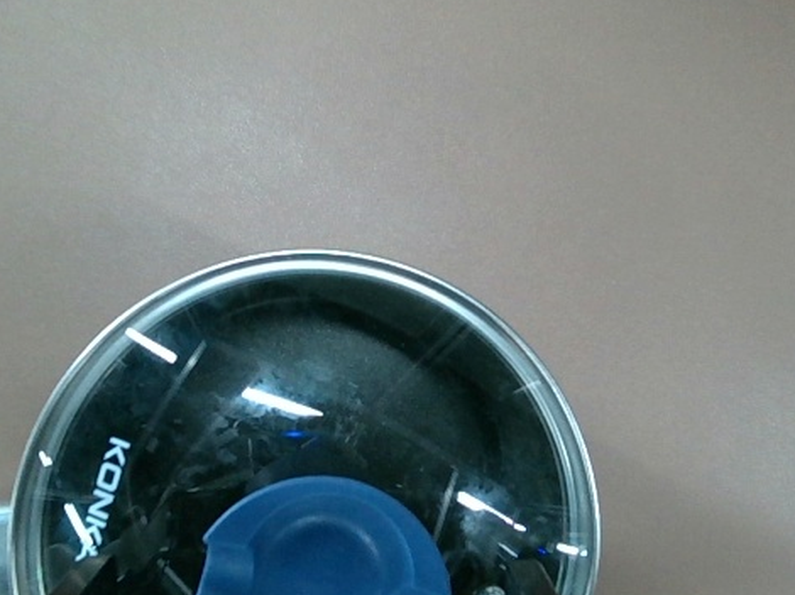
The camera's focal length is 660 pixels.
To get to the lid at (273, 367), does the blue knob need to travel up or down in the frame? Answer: up
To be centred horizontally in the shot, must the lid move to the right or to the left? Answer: right
